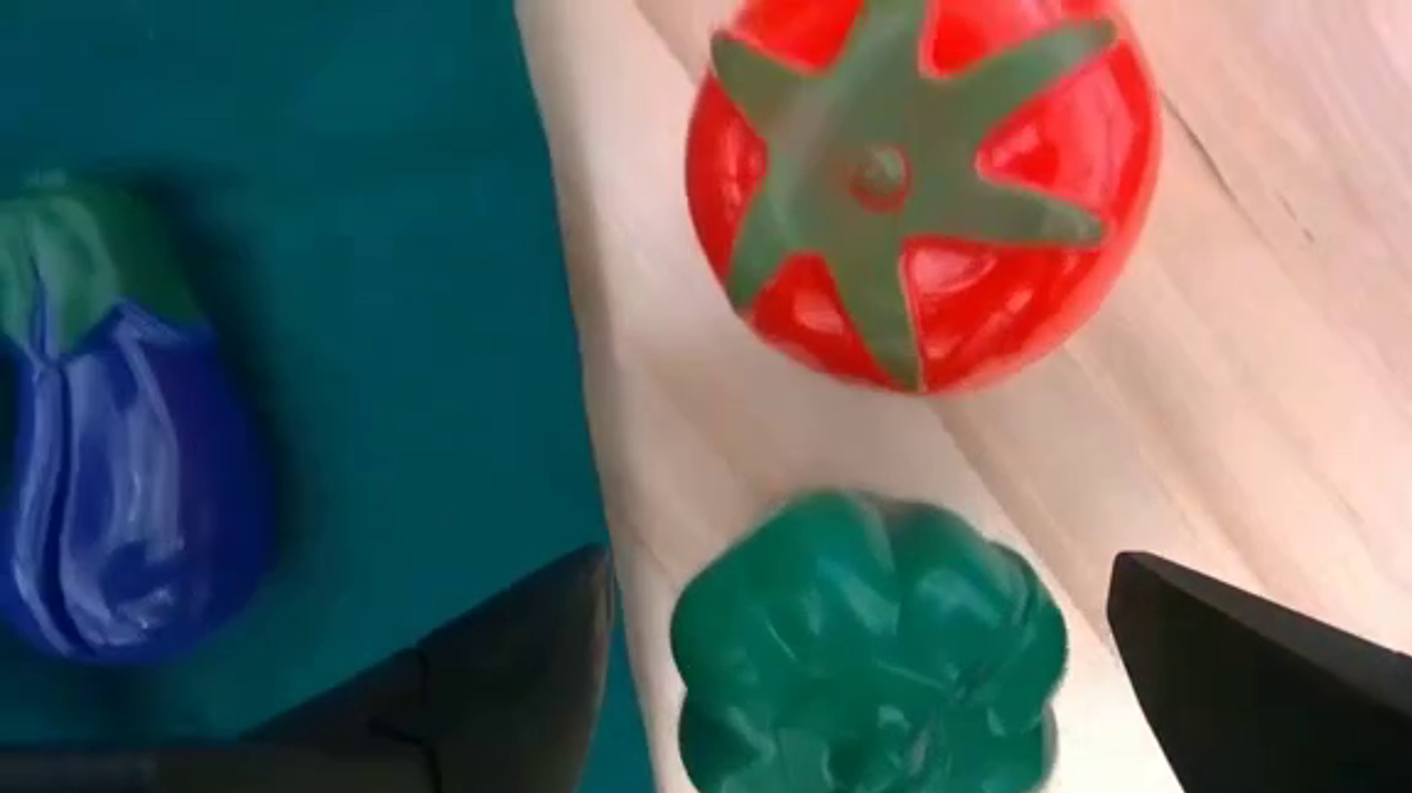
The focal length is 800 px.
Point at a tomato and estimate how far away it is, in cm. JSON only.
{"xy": [914, 182], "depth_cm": 8.2}
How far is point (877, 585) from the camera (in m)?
0.092
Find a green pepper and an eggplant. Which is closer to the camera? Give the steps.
Green pepper: at (865, 676), depth ~ 9.1 cm
Eggplant: at (111, 467), depth ~ 12.0 cm
Compare the depths: 9.1 < 12.0
Closer to the camera: green pepper
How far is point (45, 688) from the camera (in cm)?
13.3
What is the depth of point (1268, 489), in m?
0.131
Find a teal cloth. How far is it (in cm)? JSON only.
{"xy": [298, 200], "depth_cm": 13.1}
